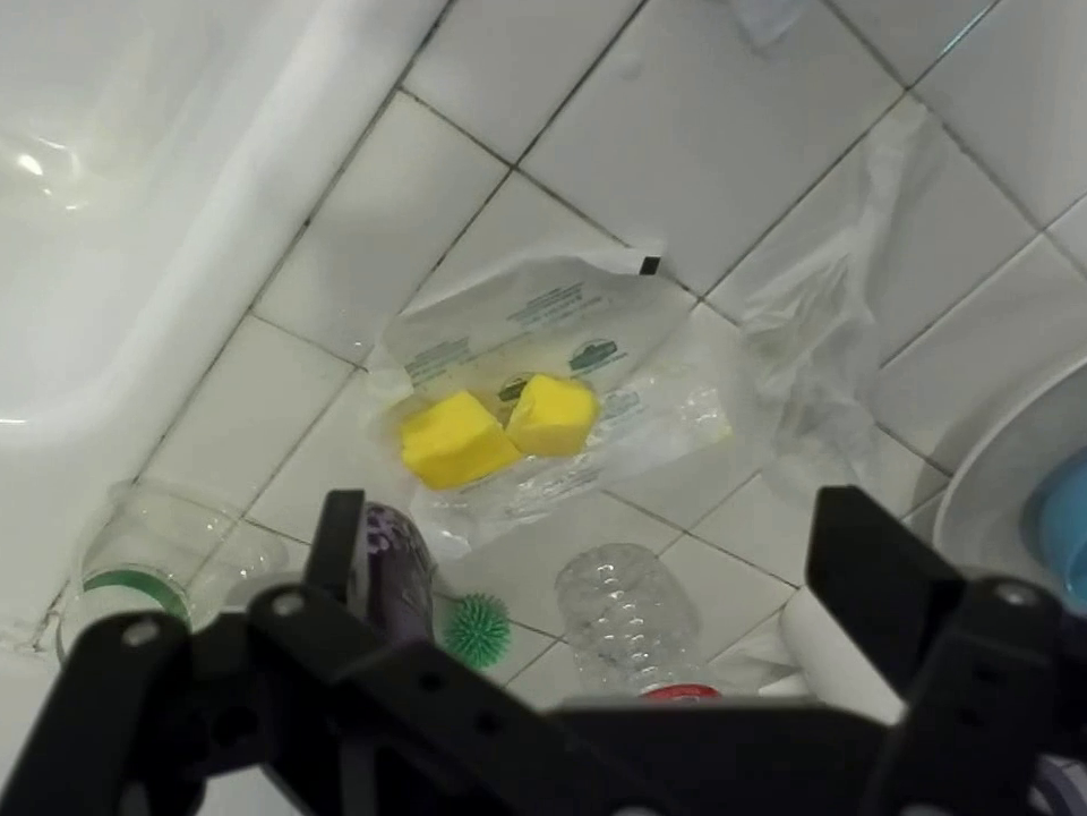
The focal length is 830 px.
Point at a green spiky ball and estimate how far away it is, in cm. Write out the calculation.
Pixel: (478, 631)
Opposite edges: (446, 625), (509, 637)
Size in the image = √((509 - 446)² + (637 - 625)²) = 64 px
Real size ≈ 3.6 cm
Depth = focal length × real size / size in the image = 830 × 3.6 / 64 = 46.7 cm
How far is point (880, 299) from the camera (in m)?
0.38
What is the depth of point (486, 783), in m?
0.08
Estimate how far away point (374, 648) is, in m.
0.10
